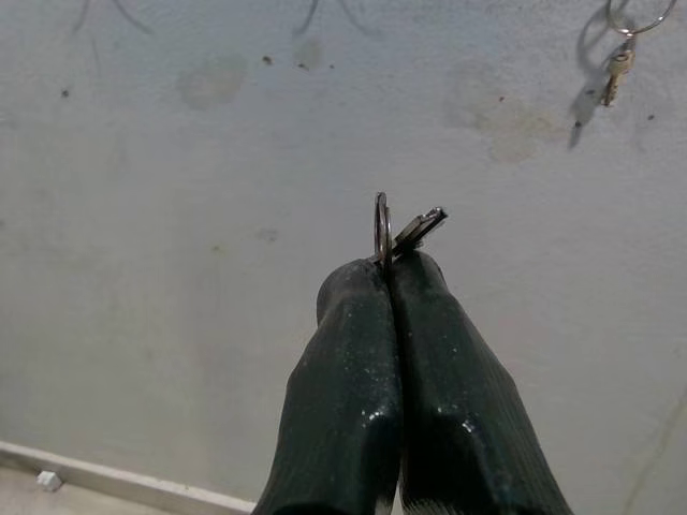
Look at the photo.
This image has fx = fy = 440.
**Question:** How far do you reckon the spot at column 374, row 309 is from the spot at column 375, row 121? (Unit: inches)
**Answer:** Approximately 14.1 in

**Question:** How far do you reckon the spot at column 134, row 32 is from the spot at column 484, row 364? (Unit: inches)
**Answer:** Approximately 19.0 in

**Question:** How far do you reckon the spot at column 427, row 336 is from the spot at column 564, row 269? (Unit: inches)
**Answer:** Approximately 16.3 in

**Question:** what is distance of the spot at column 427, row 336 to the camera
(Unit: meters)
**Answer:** Approximately 0.067 m

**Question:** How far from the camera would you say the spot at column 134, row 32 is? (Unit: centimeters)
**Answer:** Approximately 42.6 cm

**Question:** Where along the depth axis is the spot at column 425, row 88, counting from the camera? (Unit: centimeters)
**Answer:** Approximately 38.2 cm

